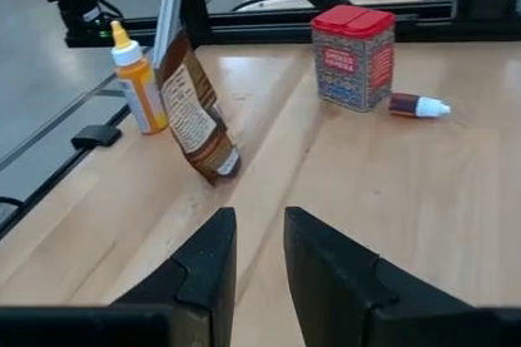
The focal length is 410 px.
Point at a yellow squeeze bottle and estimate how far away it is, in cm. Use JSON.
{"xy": [134, 69], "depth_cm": 39.8}
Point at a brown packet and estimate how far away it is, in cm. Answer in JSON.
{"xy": [198, 127], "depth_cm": 32.4}
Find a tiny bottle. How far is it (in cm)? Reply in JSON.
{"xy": [410, 105], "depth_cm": 35.4}
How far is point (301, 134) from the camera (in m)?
0.379
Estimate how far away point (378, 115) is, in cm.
37.4
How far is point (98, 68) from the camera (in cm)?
280.6
